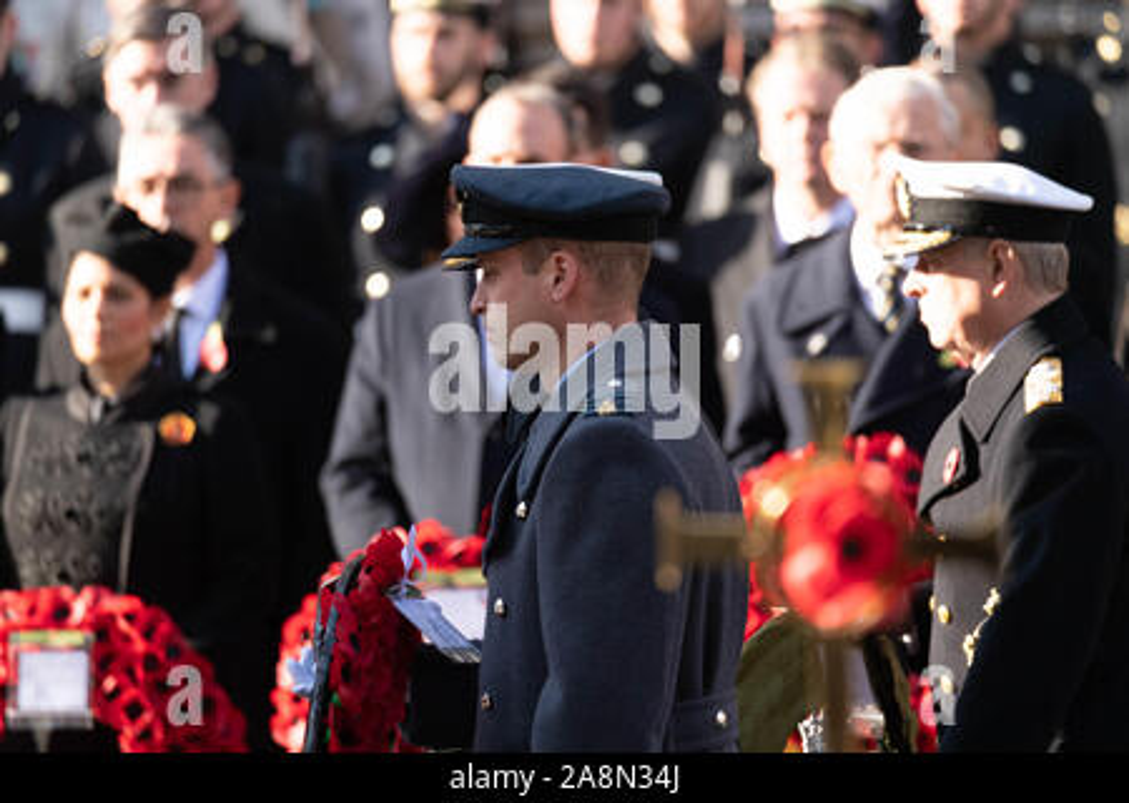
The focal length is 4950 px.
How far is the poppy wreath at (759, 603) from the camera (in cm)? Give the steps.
Edges: (748, 598), (921, 458)
Physical span ~ 31.8 cm
Span in the image = sqrt((921 - 748)**2 + (598 - 458)**2) = 223 px
Distance from the camera = focal length * physical span / span in the image = 4950 * 31.8 / 223 = 705.9 cm
